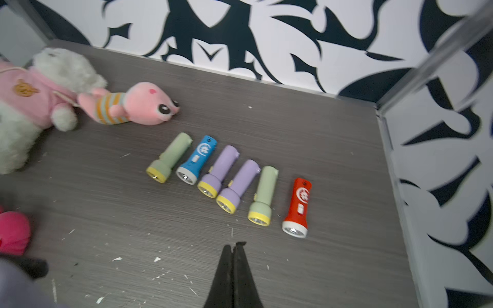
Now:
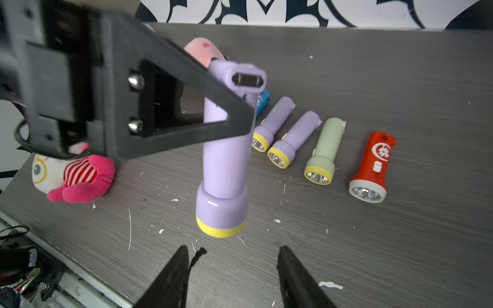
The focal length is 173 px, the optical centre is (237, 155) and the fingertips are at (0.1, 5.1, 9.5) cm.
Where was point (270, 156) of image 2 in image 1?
[218, 203]
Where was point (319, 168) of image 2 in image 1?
[260, 214]
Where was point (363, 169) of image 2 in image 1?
[291, 212]
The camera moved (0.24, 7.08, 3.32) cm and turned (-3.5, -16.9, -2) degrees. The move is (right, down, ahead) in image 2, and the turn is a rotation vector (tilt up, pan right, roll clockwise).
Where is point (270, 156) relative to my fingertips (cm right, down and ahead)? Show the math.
Match in image 1: (218, 203)
Lens distortion: small, but non-square pixels can throw off triangulation
Estimated depth ≈ 33.6 cm
Right of the camera = (x - centre x) · depth / focal length = (270 - 237) · 33.6 / 173 = 6.4 cm
Down from the camera = (y - centre y) · depth / focal length = (156 - 155) · 33.6 / 173 = 0.2 cm
From the fingertips = (right, down, depth) - fingertips = (6.4, 0.2, 33.6) - (0.1, 5.1, 9.5) = (6.3, -4.9, 24.1) cm
Between the fingers? no
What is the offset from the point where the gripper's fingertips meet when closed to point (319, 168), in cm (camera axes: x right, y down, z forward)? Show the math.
Match in image 1: (260, 214)
Lens distortion: small, but non-square pixels can throw off triangulation
Estimated depth ≈ 28.4 cm
Right of the camera ≈ 13.6 cm
Down from the camera ≈ 2.0 cm
From the fingertips = (right, down, depth) - fingertips = (13.6, 2.0, 28.4) - (0.1, 5.1, 9.5) = (13.5, -3.1, 18.9) cm
Between the fingers? no
